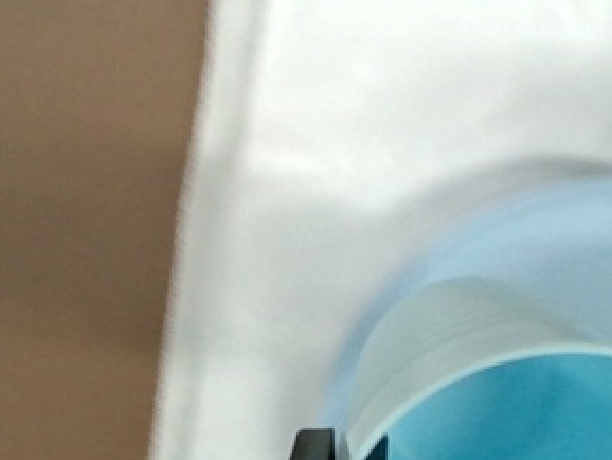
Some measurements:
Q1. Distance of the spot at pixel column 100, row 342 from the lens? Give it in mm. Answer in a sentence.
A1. The depth of the spot at pixel column 100, row 342 is 294 millimeters.

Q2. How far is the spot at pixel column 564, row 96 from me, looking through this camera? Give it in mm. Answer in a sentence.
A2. The distance from the camera to the spot at pixel column 564, row 96 is 261 millimeters.

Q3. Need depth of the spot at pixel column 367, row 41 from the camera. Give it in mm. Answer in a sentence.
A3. The range from the camera to the spot at pixel column 367, row 41 is 260 millimeters.

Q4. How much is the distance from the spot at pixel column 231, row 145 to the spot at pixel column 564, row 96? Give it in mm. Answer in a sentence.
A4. Between the spot at pixel column 231, row 145 and the spot at pixel column 564, row 96, the distance is 110 millimeters.

